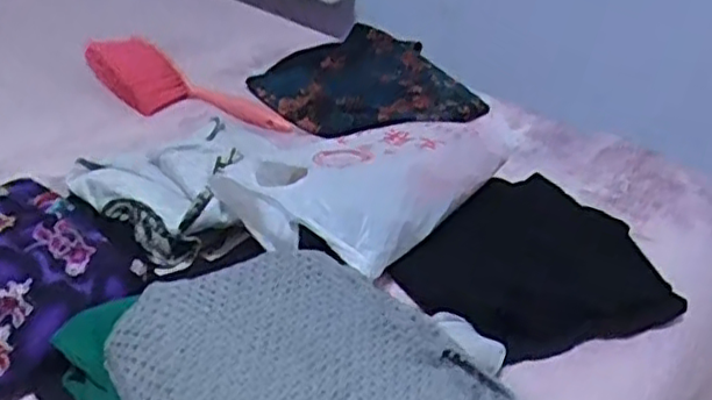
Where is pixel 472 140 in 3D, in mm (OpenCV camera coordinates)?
(146, -75, 929)

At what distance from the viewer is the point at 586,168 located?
110.7cm

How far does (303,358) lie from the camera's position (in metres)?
0.611

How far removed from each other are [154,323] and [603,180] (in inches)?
28.99

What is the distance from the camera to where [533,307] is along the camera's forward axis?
0.793m

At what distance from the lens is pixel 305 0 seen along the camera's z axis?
1845 millimetres

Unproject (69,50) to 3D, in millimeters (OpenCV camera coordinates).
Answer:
(-556, -290, 1446)

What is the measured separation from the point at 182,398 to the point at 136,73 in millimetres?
764

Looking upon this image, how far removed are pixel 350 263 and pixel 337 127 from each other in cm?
43.6

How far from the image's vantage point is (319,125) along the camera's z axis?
1.164m

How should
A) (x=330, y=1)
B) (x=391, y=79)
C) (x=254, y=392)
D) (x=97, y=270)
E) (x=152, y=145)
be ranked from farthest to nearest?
(x=330, y=1) > (x=391, y=79) > (x=152, y=145) > (x=97, y=270) > (x=254, y=392)

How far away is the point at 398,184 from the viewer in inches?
33.52

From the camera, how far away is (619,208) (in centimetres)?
100.1

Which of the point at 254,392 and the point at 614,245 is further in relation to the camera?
the point at 614,245

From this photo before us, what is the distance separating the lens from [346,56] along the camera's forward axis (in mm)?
1447

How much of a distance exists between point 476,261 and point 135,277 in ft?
1.157

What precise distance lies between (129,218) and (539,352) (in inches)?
19.51

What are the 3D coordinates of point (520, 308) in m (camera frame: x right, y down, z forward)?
(0.176, 0.116, 0.796)

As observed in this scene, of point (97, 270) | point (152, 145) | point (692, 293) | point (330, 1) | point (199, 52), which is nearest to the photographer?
point (97, 270)

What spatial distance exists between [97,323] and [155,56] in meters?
0.674

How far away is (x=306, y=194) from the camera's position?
780 millimetres

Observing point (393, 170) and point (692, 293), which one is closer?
point (393, 170)

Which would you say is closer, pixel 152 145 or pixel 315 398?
pixel 315 398
